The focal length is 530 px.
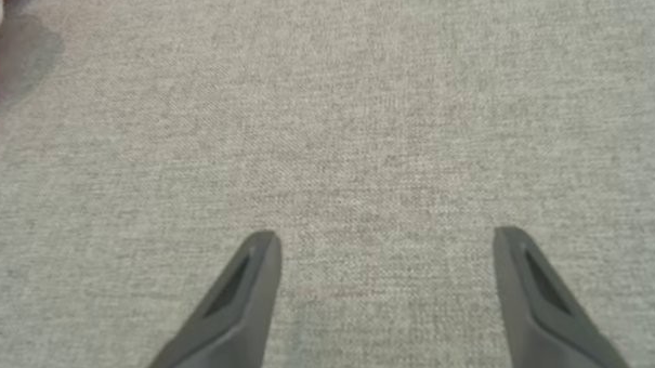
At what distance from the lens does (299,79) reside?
16.4 centimetres

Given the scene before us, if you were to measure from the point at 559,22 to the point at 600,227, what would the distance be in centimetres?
7.2

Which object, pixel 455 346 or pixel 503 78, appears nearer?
pixel 455 346

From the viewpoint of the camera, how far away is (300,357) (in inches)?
4.45

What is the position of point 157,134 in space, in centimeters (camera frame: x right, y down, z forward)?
(-5.0, -1.4, 16.3)

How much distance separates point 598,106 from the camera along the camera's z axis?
134 millimetres

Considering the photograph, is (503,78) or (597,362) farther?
(503,78)

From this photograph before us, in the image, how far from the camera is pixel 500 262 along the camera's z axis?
9.7 cm

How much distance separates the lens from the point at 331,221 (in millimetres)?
131

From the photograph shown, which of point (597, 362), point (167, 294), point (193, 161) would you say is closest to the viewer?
point (597, 362)

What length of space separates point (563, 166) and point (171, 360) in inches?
3.85

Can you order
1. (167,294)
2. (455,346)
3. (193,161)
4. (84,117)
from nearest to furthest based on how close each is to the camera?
(455,346)
(167,294)
(193,161)
(84,117)

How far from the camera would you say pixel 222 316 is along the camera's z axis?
0.085 meters

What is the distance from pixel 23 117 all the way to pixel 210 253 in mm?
96

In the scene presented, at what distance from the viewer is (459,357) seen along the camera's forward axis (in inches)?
4.16

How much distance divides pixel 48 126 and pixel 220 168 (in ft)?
0.222

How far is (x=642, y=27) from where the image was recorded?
148mm

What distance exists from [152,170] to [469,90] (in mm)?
91

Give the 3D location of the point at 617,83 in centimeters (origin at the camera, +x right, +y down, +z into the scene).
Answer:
(7.7, -2.7, 13.7)

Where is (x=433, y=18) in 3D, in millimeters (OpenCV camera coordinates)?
(34, -52, 168)

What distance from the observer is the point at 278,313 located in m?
0.120

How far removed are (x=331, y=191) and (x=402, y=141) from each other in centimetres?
2.3

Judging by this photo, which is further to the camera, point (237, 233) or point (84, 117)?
point (84, 117)
